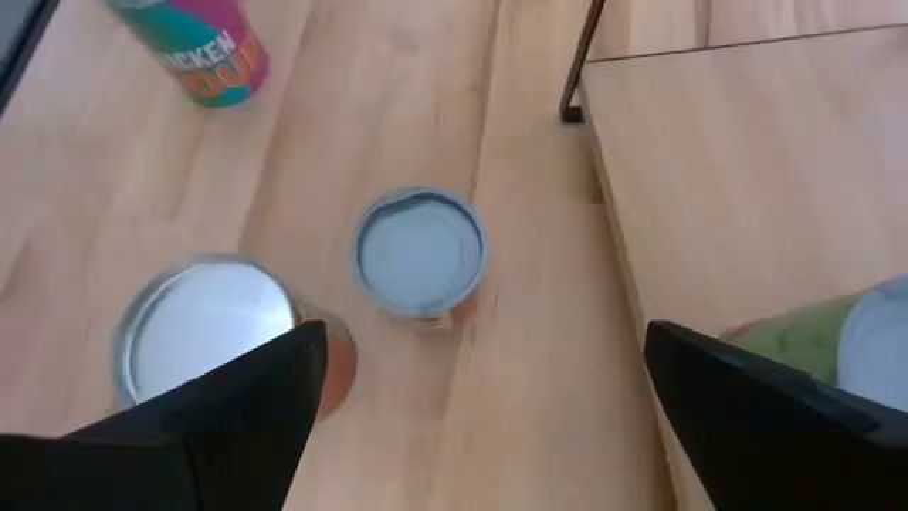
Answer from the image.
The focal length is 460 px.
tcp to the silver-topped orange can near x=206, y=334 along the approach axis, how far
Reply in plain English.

The forward offset of the silver-topped orange can near x=206, y=334 from the gripper's fingertips along the gripper's axis is 5.1 cm.

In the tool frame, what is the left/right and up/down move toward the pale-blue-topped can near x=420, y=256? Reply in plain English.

Aligning the claw with the pale-blue-topped can near x=420, y=256 in the gripper frame takes 2.5 cm left and 2.1 cm down.

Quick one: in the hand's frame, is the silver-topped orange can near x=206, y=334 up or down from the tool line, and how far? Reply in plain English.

The TCP, moving up or down in the gripper frame to center on the silver-topped orange can near x=206, y=334, needs to go 2.9 cm down.

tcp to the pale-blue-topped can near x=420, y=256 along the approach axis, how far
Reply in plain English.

The forward offset of the pale-blue-topped can near x=420, y=256 from the gripper's fingertips along the gripper's axis is 11.3 cm.

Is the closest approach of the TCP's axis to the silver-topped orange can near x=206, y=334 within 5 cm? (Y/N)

N.

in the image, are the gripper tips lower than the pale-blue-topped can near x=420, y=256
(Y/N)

Y.

